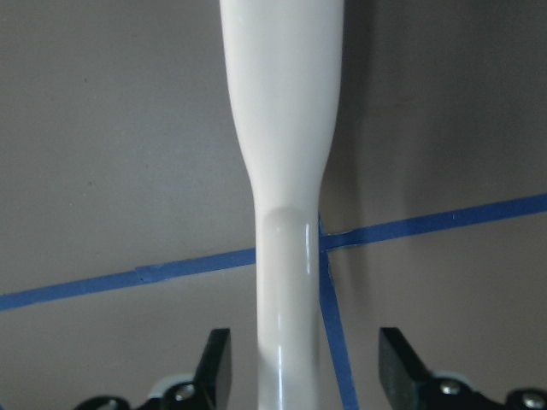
farther from camera: the spot at 466,62 than the spot at 216,239? Write 1 for yes and 0 for no.
Answer:
0
Estimate the camera's range to the spot at 120,241. A rough figure will do.
Answer:
About 21 centimetres from the camera.
Please give distance of the spot at 466,62 from the spot at 53,114. A rough figure will do.
Answer:
Approximately 19 centimetres.
Tell me the distance between the camera and the spot at 53,114. A rough figure will do.
Answer:
About 19 centimetres.
I want to know how far the spot at 302,378 is from the camera. A rough figure will do.
Answer:
It's 15 centimetres away.
